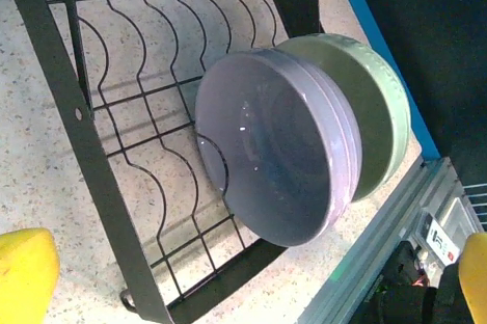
> From the point of view of a person staring straight into this camera, is the pale green bowl at pixel (376,106) toward their left or right?
a) right
b) left
b)
> If the pale green bowl at pixel (376,106) were dragged vertically to the bottom of the photo, would the bottom-right quarter contain it?
a) no
b) yes
b)
